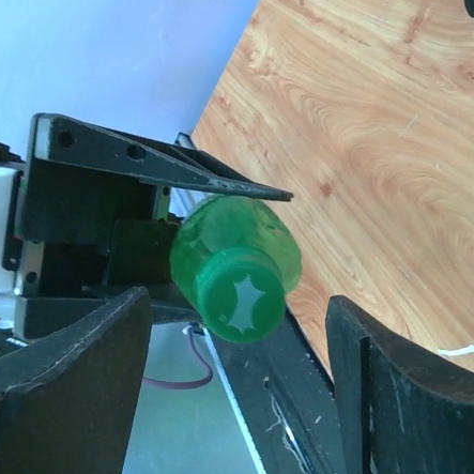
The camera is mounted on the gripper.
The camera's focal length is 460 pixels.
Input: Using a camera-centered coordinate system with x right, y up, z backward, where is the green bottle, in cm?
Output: [-0.7, -0.4, -15.7]
